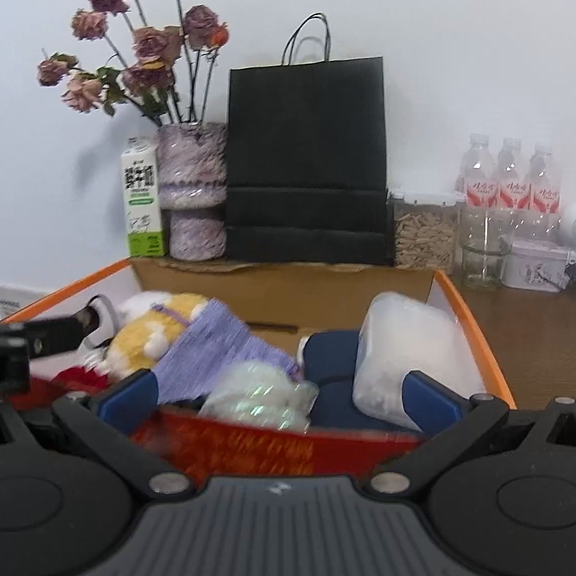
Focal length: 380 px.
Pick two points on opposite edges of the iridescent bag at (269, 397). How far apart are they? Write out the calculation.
True size ~ 5.4 cm
Edges: (217, 384), (311, 408)
Size in the image = sqrt((311 - 217)**2 + (408 - 384)**2) = 97 px
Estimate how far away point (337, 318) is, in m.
0.36
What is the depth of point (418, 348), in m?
0.20
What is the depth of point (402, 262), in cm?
54.9
